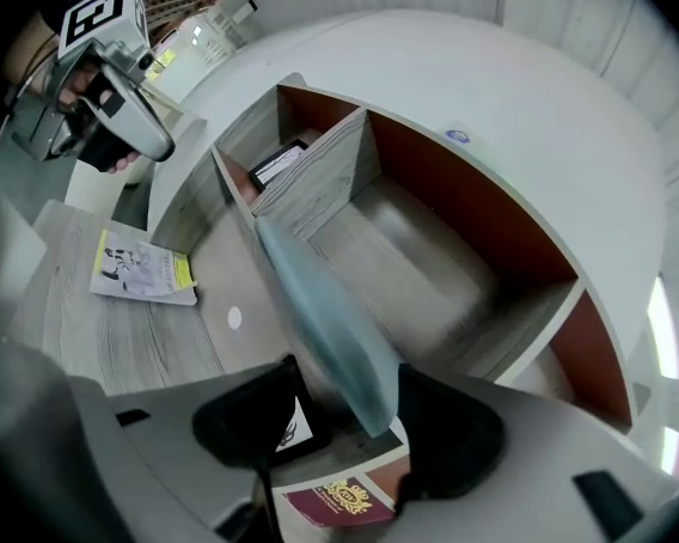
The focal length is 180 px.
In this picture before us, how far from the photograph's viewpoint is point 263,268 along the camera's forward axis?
1.177ft

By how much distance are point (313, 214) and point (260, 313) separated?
8.66 inches

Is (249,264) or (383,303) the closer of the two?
(383,303)

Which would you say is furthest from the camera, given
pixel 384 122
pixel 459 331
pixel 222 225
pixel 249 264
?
pixel 222 225

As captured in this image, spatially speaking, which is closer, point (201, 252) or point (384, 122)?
point (384, 122)

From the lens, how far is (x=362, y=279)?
0.29 meters

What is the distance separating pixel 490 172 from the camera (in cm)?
12.8

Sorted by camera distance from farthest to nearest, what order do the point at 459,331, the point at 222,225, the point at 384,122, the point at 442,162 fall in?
the point at 222,225 → the point at 459,331 → the point at 384,122 → the point at 442,162

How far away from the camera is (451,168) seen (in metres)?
0.16

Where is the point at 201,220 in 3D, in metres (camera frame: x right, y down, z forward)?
(-0.400, -0.150, 0.447)

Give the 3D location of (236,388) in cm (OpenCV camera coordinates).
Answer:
(-3.6, 3.9, 5.0)

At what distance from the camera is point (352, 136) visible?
0.22 m

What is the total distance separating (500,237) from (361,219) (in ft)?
0.69

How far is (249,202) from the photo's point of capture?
24.0cm

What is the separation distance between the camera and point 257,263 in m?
0.37

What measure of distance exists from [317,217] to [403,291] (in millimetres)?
188

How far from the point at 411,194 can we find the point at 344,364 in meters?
0.29

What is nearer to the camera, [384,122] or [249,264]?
[384,122]

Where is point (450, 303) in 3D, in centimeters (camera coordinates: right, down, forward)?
(16.1, 4.5, 23.5)

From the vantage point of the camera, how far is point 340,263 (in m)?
0.31

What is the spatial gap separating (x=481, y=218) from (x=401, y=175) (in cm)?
14.6

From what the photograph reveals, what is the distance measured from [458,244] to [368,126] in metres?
0.22

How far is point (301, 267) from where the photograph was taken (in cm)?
16.7
